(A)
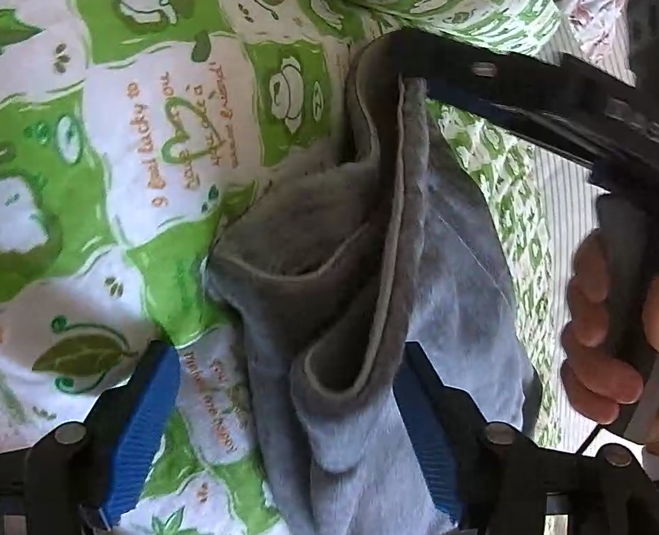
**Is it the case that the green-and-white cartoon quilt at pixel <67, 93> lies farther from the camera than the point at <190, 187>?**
No

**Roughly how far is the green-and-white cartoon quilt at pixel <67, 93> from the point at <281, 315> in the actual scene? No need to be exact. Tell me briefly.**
~81 millimeters

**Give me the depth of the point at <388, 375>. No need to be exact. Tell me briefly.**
Looks like 110 millimeters.

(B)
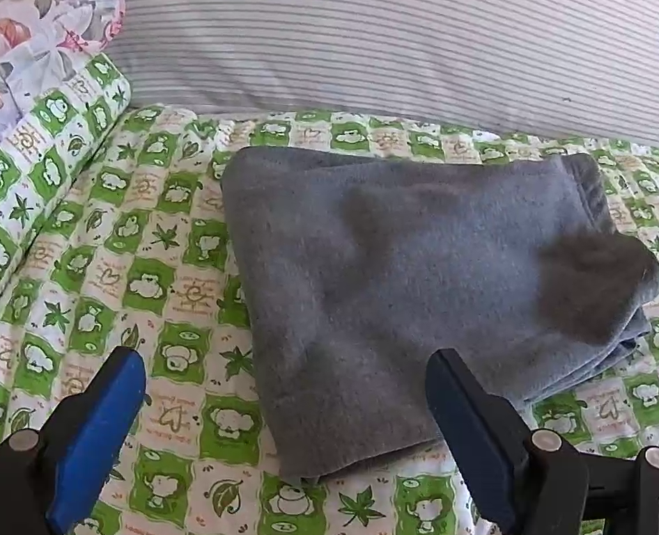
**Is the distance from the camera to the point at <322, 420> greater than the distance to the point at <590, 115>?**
No

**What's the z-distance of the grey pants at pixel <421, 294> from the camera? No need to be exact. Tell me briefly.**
Looks like 254 millimeters.

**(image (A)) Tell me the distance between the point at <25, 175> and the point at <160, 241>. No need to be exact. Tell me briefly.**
Looks like 41 millimeters.

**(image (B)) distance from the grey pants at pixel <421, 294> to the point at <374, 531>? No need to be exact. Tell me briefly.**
Straight line: 140 millimeters.

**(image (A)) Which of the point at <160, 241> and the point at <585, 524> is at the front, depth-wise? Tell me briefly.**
Going with the point at <585, 524>.

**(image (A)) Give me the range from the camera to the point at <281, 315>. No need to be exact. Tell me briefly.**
Looks like 118 millimeters.

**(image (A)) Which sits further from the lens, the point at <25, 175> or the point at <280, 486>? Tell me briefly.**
The point at <280, 486>, I'd say.

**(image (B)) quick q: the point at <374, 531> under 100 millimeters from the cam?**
No

